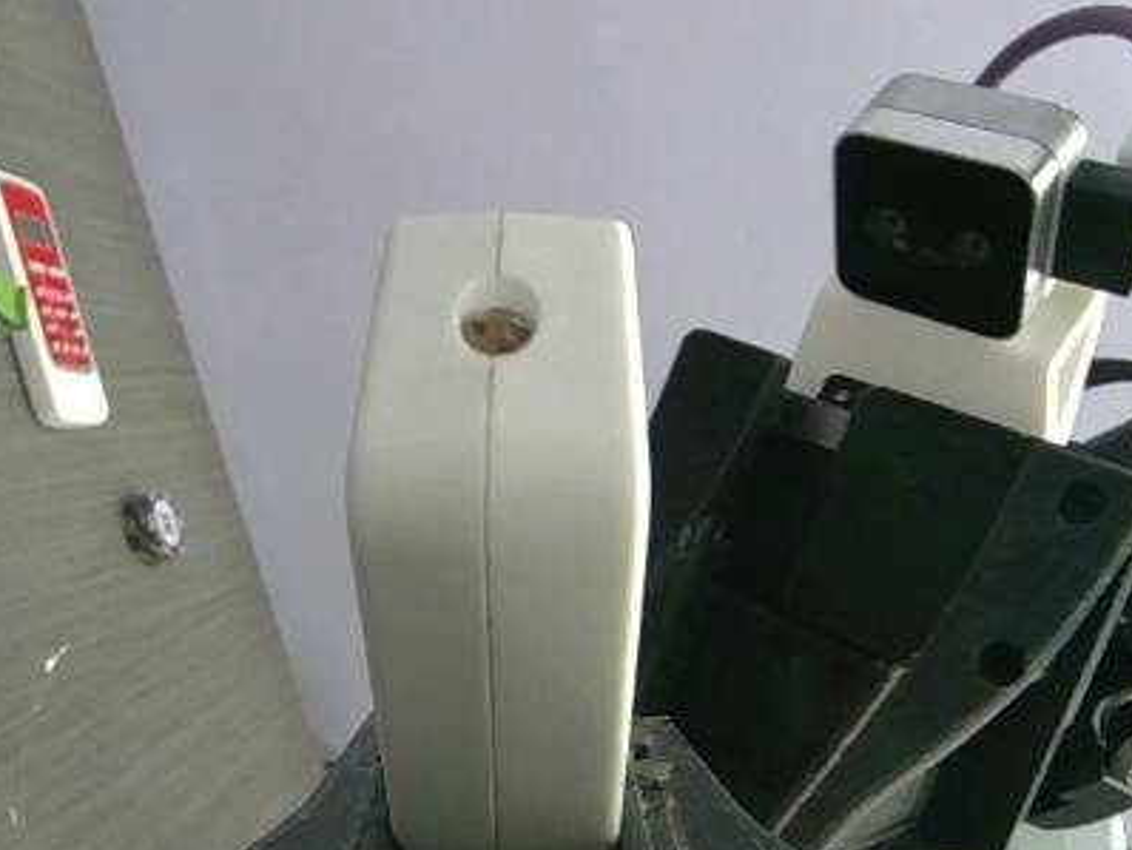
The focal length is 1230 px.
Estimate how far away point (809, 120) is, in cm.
81.7
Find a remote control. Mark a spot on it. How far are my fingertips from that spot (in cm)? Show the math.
Where the fingertips would meet: pixel (525, 721), depth ~ 14.9 cm
Remote control: pixel (12, 208), depth ~ 62.2 cm
Forward = object depth - fingertip depth = 62.2 - 14.9 = 47.3 cm
Right of the fingertips ~ -27.1 cm
Down from the fingertips ~ -20.2 cm
Total distance = sqrt(forward**2 + right**2 + down**2) = sqrt(47.3**2 + (-27.1)**2 + (-20.2)**2) = 58.1 cm
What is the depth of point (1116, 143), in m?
0.800
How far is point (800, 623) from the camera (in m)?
0.243
